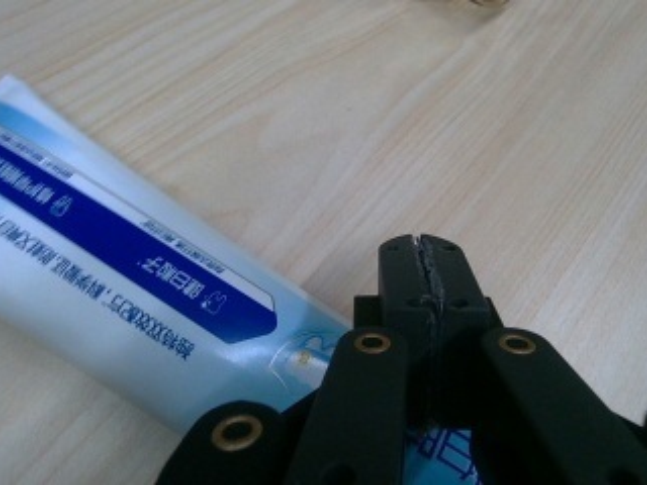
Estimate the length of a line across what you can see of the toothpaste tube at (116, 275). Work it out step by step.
Physical span: about 4.8 cm
Opposite edges: (60, 353), (171, 201)
Apparent span = sqrt((171 - 60)^2 + (353 - 201)^2) = 188 px
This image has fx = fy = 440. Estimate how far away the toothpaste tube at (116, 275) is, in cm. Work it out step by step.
Depth = focal length * physical span / apparent span = 440 * 4.8 / 188 = 11.2 cm
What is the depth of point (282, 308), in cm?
9.5
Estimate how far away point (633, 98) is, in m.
0.186
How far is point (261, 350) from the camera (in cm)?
9.0
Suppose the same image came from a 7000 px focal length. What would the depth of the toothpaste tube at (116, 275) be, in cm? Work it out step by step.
Depth = focal length * physical span / apparent span = 7000 * 4.8 / 188 = 178.7 cm
